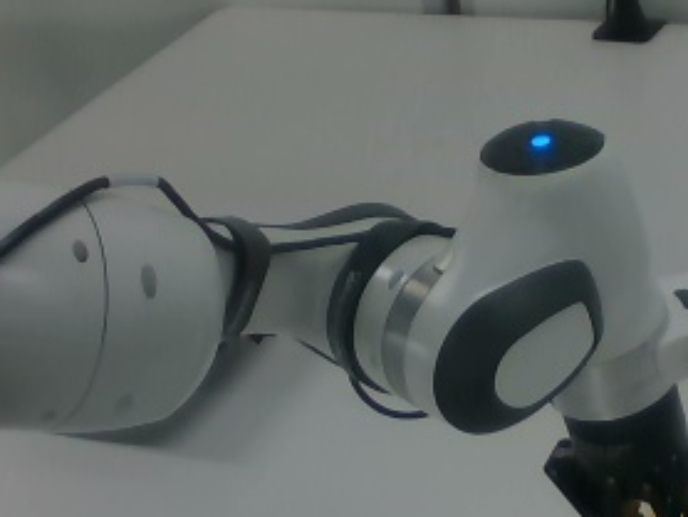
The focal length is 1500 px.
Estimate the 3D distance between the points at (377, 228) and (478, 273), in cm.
9.2
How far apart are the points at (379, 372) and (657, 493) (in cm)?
23.1
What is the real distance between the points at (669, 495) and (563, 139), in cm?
27.3
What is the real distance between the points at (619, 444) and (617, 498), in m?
0.08
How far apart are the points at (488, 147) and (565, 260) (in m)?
0.08
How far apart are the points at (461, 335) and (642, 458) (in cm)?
19.9
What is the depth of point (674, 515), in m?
0.98
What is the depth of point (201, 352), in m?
0.66
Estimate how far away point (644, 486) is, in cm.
96.1
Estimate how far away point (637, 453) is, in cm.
92.4
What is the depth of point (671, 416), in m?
0.93
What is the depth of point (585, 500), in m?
1.02
